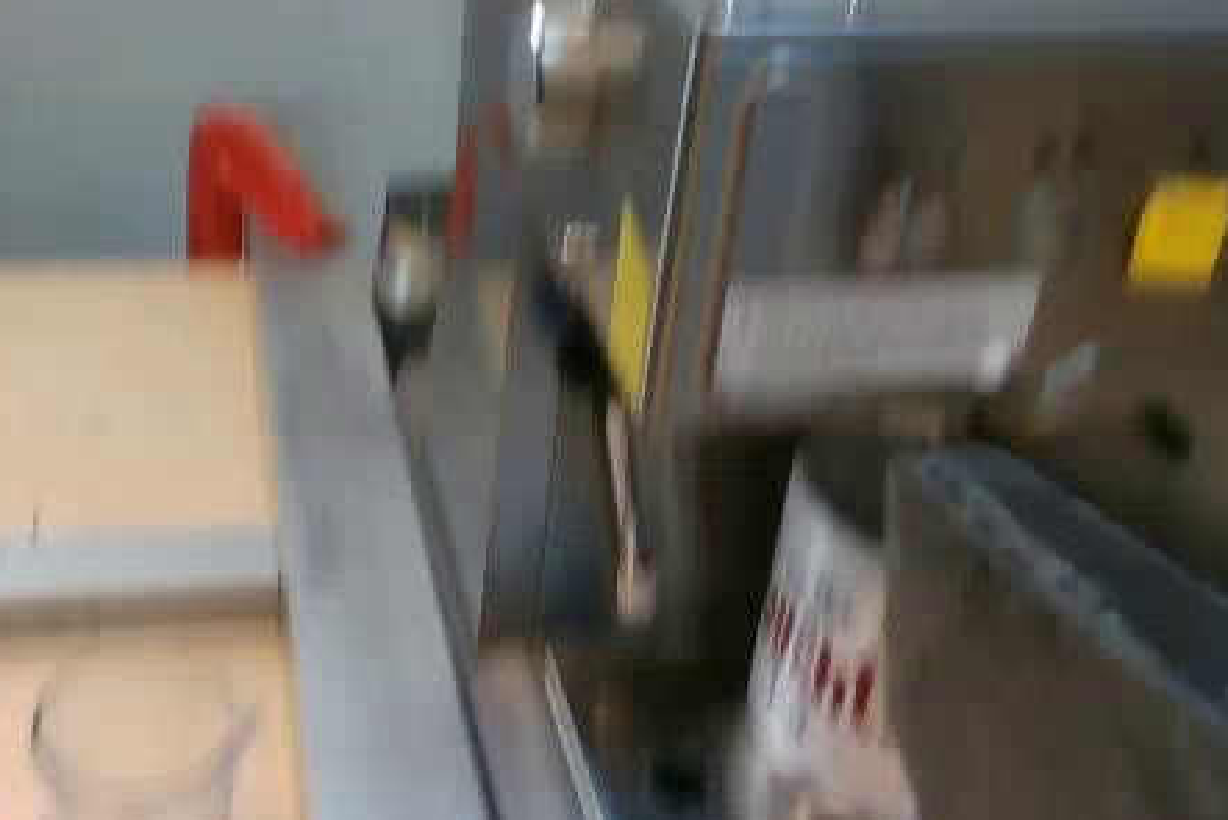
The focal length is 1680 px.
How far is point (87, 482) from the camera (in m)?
0.686
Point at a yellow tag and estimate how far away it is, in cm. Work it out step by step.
Location: (1184, 218)
Edge pixels: (1162, 288), (1199, 177)
Span in pixels = sqrt((1199 - 1162)**2 + (288 - 177)**2) = 117 px
True span ~ 2.5 cm
Distance from the camera = focal length * true span / span in pixels = 1680 * 2.5 / 117 = 35.9 cm
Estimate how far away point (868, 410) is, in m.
0.371
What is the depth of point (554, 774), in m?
0.497
